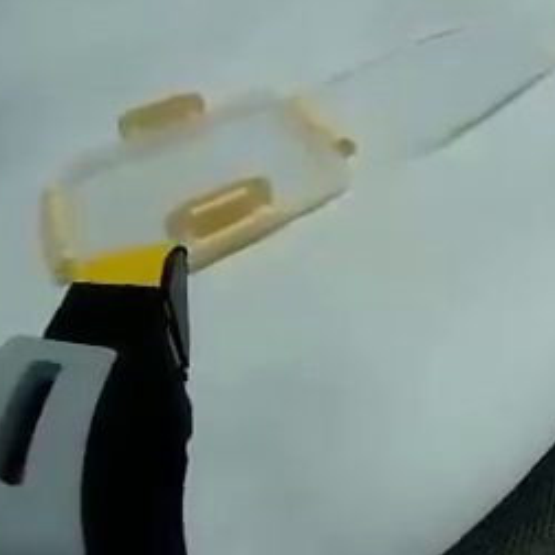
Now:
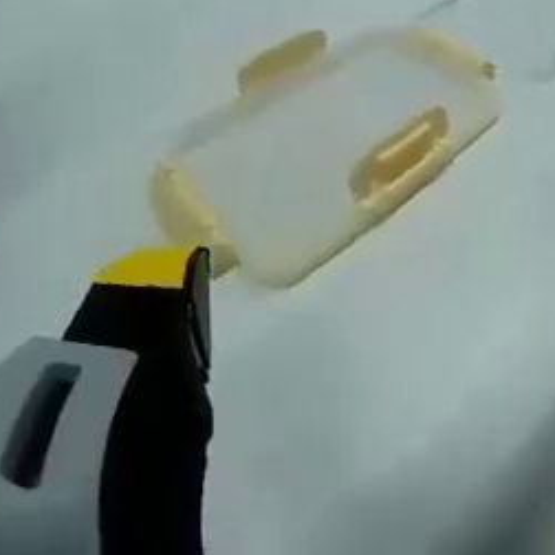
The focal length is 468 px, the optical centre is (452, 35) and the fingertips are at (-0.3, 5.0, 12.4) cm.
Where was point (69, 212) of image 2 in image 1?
out of view
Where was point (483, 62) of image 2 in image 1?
[341, 139]
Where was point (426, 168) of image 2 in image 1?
[247, 228]
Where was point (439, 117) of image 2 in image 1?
[260, 186]
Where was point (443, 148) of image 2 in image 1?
[269, 214]
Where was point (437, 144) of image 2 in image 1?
[258, 209]
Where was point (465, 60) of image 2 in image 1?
[325, 135]
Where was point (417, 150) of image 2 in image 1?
[232, 212]
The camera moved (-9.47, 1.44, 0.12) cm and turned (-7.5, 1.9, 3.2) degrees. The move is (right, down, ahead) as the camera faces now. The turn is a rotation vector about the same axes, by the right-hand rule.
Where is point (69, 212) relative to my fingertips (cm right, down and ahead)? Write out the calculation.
Same point in image 1: out of view, so can't triangulate
Depth by eye ≈ 16.6 cm
Right of the camera ≈ -19.7 cm
Down from the camera ≈ 9.1 cm
From the fingertips = (right, down, depth) − fingertips = (-19.7, 9.1, 16.6) − (-0.3, 5.0, 12.4) = (-19.4, 4.1, 4.2) cm
Between the fingers? no
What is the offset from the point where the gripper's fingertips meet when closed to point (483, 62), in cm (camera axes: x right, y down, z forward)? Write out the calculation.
Same point in image 1: (341, 139)
Lens distortion: small
Without the rotation = (341, 139) rotated by (7.5, -1.9, -3.2) degrees = (331, 83)
Parallax in x = 331 − 483 = -152 px
Pixels from centre = 331 − 452 = -121 px
Depth = (focal length × move right − pixels from centre × move ahead) / parallax = (468 × (-9.47) − (-121) × 0.12) / (-152) = (-4431.96 − (-14.52)) / (-152) = -4417.44 / (-152) = 29.1 cm
Right of the camera = (x − centre x) × depth / focal length = (483 − 452) × 29.1 / 468 = 1.9 cm
Down from the camera = (y − centre y) × depth / focal length = (62 − 35) × 29.1 / 468 = 1.7 cm
From the fingertips = (right, down, depth) − fingertips = (1.9, 1.7, 29.1) − (-0.3, 5.0, 12.4) = (2.2, -3.3, 16.7) cm
Between the fingers? no
